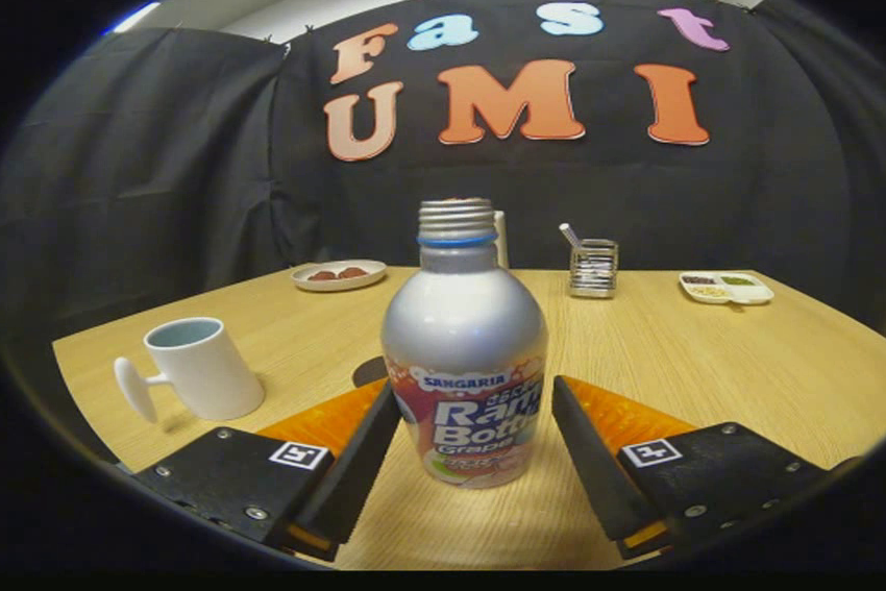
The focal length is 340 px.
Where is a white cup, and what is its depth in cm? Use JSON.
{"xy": [202, 367], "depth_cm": 19.6}
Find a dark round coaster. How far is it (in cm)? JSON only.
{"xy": [368, 369], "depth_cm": 33.1}
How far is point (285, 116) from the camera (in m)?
0.902
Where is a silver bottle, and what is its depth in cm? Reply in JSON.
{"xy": [464, 335], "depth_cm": 11.8}
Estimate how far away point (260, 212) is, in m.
0.899
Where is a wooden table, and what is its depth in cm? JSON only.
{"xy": [728, 367], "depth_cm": 26.1}
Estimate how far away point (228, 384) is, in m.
0.218
